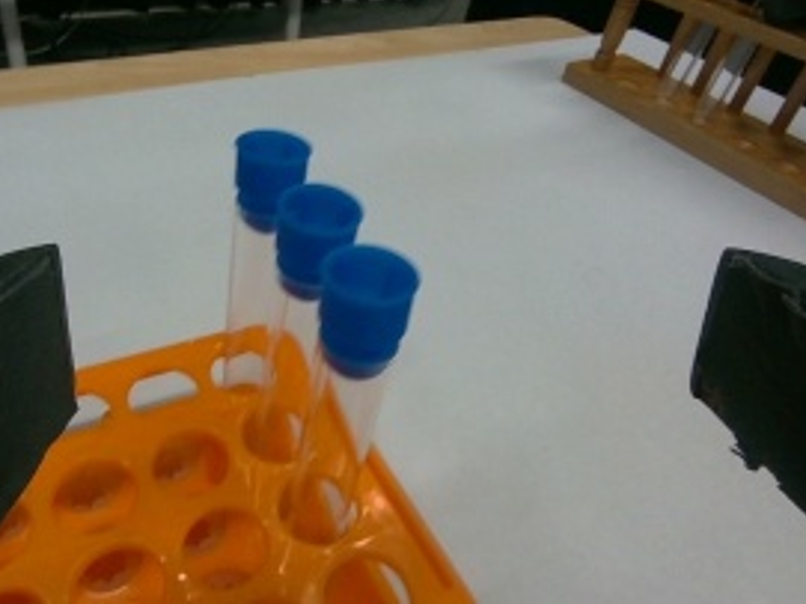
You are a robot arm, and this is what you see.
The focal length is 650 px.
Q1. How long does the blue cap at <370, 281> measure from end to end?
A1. 2.3 cm

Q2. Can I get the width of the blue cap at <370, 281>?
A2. 1.5 cm

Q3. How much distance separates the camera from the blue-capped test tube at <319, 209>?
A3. 12.7 cm

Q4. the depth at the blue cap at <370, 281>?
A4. 11.1 cm

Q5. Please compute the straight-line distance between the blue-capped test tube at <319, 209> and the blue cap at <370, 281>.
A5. 2.2 cm

